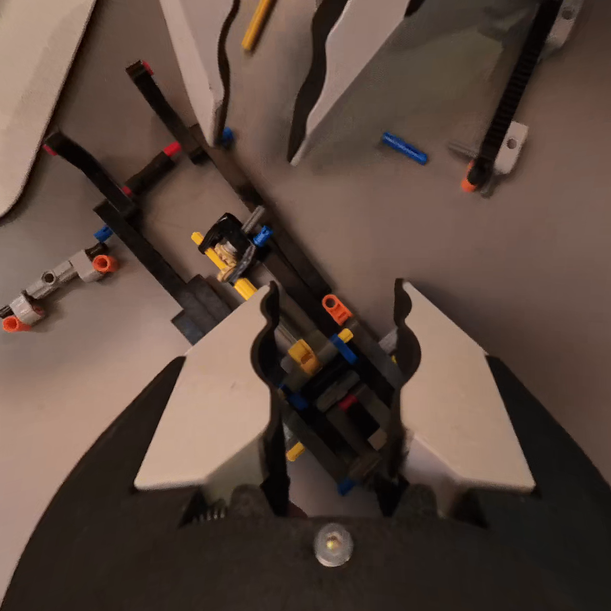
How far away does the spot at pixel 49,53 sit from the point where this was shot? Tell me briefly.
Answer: The spot at pixel 49,53 has a depth from the camera of 17.8 cm.
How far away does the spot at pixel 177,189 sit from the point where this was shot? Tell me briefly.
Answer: The spot at pixel 177,189 has a depth from the camera of 17.1 cm.
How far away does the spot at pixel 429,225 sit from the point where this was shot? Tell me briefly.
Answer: The spot at pixel 429,225 has a depth from the camera of 15.6 cm.
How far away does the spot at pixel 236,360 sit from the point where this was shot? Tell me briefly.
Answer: The spot at pixel 236,360 has a depth from the camera of 9.2 cm.
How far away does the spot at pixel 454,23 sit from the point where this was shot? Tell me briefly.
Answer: The spot at pixel 454,23 has a depth from the camera of 16.1 cm.
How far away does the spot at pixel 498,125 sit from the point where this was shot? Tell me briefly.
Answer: The spot at pixel 498,125 has a depth from the camera of 14.2 cm.
